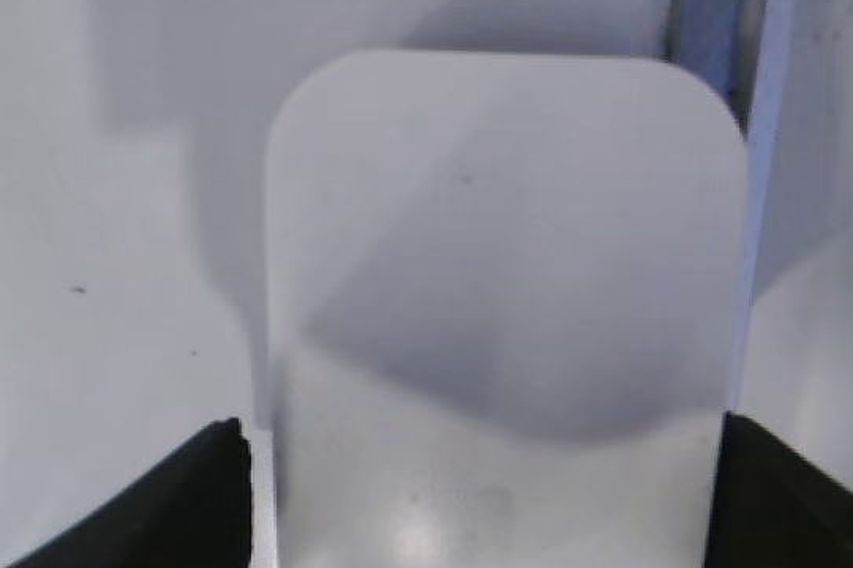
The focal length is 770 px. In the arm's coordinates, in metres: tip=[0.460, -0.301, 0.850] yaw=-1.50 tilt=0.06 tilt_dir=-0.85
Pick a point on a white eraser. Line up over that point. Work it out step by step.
White eraser: at (503, 269)
Spot straight below the gripper: (474, 464)
Error right in the picture: about 0.002 m
Error up in the picture: about 0.035 m
Picture right, in the arm's axes = (cos(yaw), sin(yaw)) = (cos(-1.50), sin(-1.50)) = (0.071, -0.997)
Picture up, in the arm's axes = (-sin(yaw), cos(yaw)) = (0.997, 0.071)
Move = error right * picture right + error up * picture up = 0.002 * (0.071, -0.997) + 0.035 * (0.997, 0.071) = (0.035, 0.000) m
Goal = tip + move = (0.460, -0.301) + (0.035, 0.000) = (0.495, -0.301) m
Length of the move = sqrt(0.035^2 + 0.000^2) = 0.035 m
Lined up to begin with (within 0.02 m)? 0.035 >= 0.02, so no
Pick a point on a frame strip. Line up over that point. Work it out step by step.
Frame strip: at (706, 0)
Spot straight below the gripper: (474, 464)
Error right in the picture: about 0.036 m
Error up in the picture: about 0.067 m
Picture right, in the arm's axes = (cos(yaw), sin(yaw)) = (cos(-1.50), sin(-1.50)) = (0.071, -0.997)
Picture up, in the arm's axes = (-sin(yaw), cos(yaw)) = (0.997, 0.071)
Move = error right * picture right + error up * picture up = 0.036 * (0.071, -0.997) + 0.067 * (0.997, 0.071) = (0.069, -0.031) m
Goal = tip + move = (0.460, -0.301) + (0.069, -0.031) = (0.529, -0.332) m
Length of the move = sqrt(0.069^2 + (-0.031)^2) = 0.076 m
Lined up to begin with (within 0.02 m)? 0.076 >= 0.02, so no
